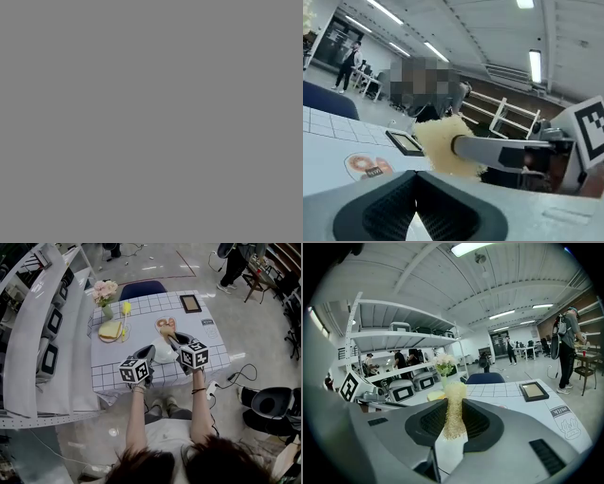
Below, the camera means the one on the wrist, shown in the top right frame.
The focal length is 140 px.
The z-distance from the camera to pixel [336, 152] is 25.5 centimetres.
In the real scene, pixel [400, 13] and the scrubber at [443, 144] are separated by 441.5 centimetres, point to point.
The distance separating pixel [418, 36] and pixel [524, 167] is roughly 486.0 centimetres.
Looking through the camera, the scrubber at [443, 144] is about 17.2 centimetres away.
